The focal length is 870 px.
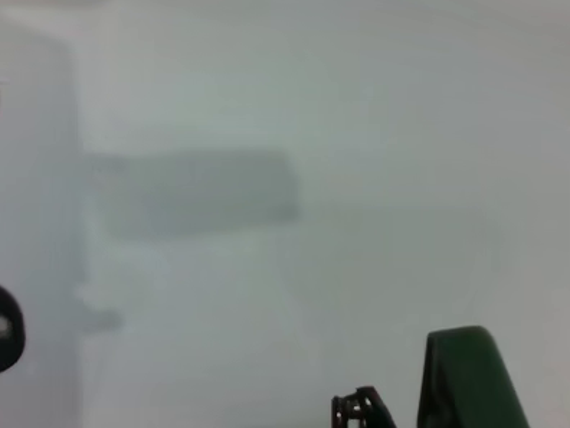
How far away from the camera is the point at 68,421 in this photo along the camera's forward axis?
301 millimetres

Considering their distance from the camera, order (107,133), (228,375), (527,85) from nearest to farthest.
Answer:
(228,375) < (107,133) < (527,85)

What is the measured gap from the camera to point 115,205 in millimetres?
374

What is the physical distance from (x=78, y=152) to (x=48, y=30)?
0.086 m

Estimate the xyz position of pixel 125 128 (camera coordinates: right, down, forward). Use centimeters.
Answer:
(-7.4, -3.9, 40.7)

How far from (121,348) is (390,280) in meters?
0.124

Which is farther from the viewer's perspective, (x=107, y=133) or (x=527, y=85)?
(x=527, y=85)

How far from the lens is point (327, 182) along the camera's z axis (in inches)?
16.39

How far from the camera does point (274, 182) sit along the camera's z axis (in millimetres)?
407

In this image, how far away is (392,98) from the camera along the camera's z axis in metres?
0.473

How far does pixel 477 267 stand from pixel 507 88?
0.148m

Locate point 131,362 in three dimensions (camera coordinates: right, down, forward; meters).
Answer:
(-0.057, 0.055, 0.323)

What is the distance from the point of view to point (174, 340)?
0.334 meters

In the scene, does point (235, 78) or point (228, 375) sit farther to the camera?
point (235, 78)

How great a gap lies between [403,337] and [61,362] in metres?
0.139

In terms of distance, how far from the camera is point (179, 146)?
1.339 feet

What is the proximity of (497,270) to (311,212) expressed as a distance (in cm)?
9.0

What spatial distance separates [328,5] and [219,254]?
21.2 cm

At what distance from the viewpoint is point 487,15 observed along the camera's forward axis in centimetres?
55.8

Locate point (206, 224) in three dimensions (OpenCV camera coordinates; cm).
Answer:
(-3.4, 0.4, 37.9)

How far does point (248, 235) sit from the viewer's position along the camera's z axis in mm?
381

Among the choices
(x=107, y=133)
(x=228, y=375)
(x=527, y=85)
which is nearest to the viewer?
(x=228, y=375)
